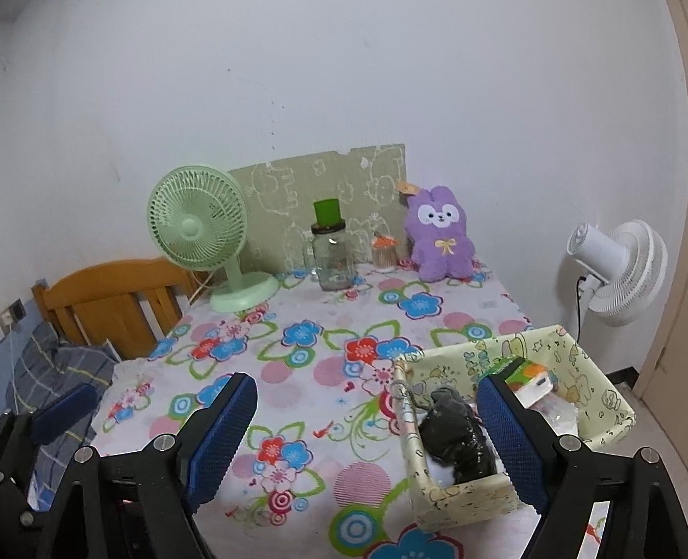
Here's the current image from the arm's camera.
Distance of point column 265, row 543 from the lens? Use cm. Depth: 21.1 centimeters.
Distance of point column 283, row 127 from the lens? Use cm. Depth: 66.0 centimeters.
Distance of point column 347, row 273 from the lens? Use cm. Depth: 65.7 centimeters.
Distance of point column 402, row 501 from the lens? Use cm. Depth: 24.1 centimeters.
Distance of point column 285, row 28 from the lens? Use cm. Depth: 55.2 centimeters.
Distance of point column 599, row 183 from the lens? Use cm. Depth: 64.0 centimeters.
